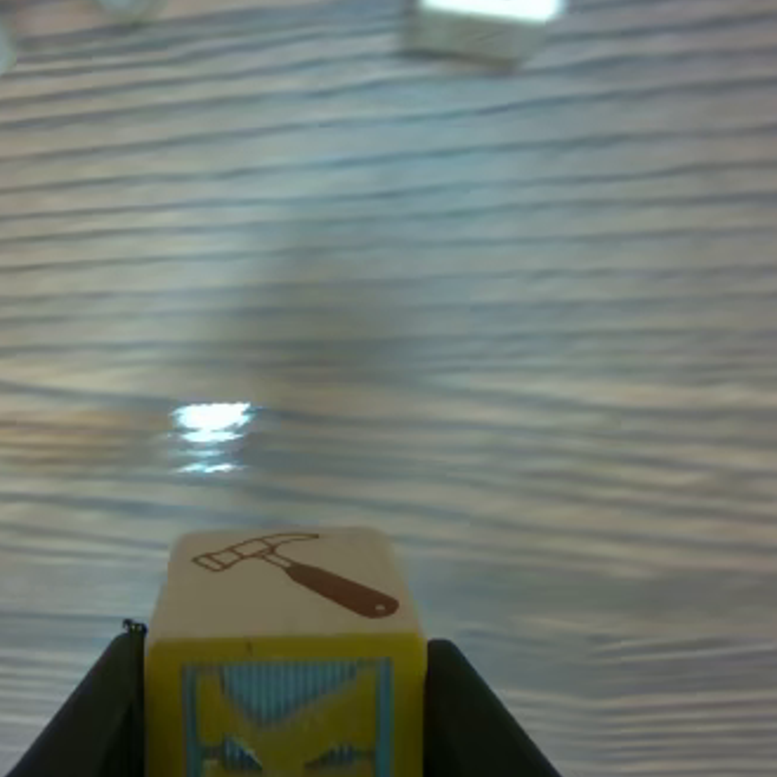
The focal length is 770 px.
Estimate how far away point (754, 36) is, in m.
0.199
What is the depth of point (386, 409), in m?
0.212
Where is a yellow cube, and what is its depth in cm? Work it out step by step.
Position in the image: (284, 641)
Edge pixels: (145, 677), (423, 677)
Apparent size = 423 - 145 = 278 px
Real size ~ 2.9 cm
Depth = focal length * real size / apparent size = 770 * 2.9 / 278 = 8.0 cm
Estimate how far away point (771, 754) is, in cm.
22.0
